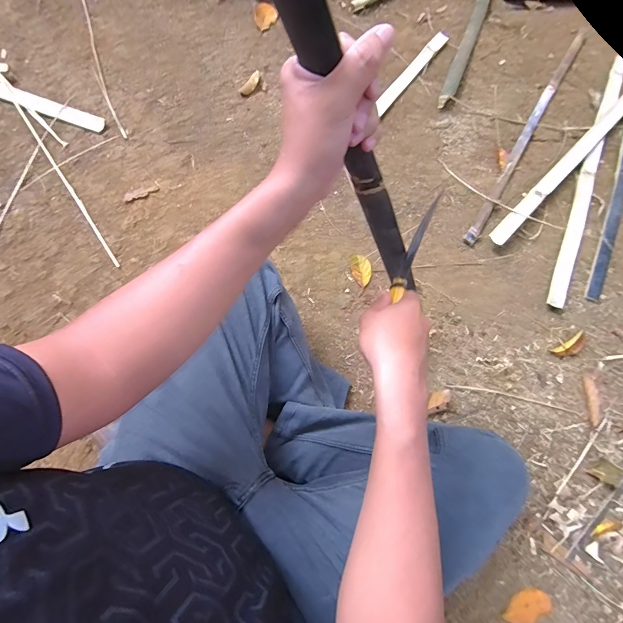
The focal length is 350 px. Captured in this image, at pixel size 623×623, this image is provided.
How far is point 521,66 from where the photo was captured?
1.026 meters

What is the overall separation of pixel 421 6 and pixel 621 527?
59.44 inches

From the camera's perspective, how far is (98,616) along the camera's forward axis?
0.616 ft

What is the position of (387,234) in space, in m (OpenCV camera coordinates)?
(0.092, -0.092, 0.415)

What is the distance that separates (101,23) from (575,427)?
1701 millimetres

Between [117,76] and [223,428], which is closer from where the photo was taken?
[223,428]

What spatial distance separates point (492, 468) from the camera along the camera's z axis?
0.448 meters

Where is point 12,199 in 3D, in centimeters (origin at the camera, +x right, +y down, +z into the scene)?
(-76.1, -28.6, 87.9)

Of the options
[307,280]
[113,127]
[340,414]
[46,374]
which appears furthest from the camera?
[113,127]

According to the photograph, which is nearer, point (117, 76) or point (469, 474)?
point (469, 474)

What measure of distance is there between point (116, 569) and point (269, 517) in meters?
0.251

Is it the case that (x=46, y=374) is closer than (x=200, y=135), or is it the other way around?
(x=46, y=374)

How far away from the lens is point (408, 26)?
1.092 metres

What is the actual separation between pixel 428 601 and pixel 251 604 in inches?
5.57

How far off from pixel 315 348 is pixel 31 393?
1.830ft

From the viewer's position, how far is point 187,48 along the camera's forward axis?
104.2 cm

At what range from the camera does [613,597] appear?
62.7cm

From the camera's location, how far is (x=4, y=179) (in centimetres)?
90.7

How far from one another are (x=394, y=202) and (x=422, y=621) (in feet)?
2.704

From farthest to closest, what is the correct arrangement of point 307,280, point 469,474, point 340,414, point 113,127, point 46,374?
point 113,127, point 307,280, point 340,414, point 469,474, point 46,374

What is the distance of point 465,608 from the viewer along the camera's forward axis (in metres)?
0.636

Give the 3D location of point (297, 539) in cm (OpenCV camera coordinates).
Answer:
(-1.7, 28.5, 43.2)

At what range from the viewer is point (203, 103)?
994 millimetres
